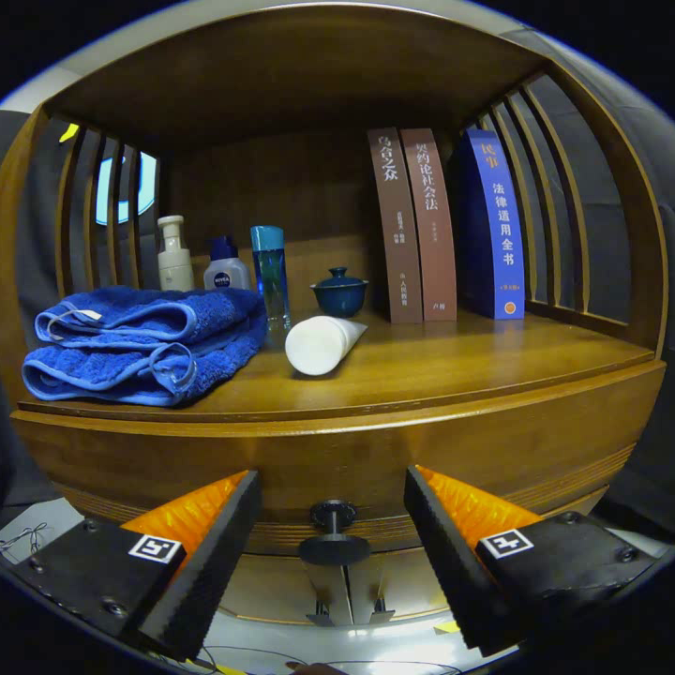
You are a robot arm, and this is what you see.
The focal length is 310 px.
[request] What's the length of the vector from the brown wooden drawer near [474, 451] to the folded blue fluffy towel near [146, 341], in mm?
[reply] About 195 millimetres.
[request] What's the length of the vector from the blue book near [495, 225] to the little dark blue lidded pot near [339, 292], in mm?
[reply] About 200 millimetres.
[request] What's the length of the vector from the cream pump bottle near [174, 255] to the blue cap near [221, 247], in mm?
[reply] About 62 millimetres.
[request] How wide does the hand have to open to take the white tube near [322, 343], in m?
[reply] About 0.035 metres.
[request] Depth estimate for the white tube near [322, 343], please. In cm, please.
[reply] About 17.8 centimetres.
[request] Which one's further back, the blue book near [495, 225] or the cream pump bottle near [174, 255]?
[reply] The cream pump bottle.
